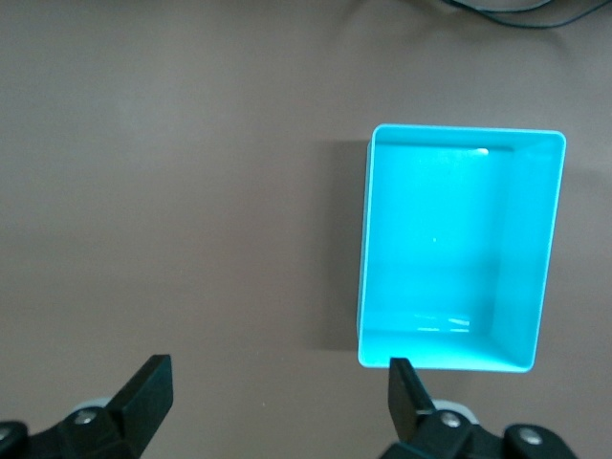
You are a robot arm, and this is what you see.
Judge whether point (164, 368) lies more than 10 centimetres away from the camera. Yes.
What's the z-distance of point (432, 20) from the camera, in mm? ~524 millimetres.
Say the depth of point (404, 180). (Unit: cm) ~56 centimetres.
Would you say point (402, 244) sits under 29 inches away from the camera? Yes.
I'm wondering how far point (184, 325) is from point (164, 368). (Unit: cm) ~49 centimetres.
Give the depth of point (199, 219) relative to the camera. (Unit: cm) ~57 centimetres.
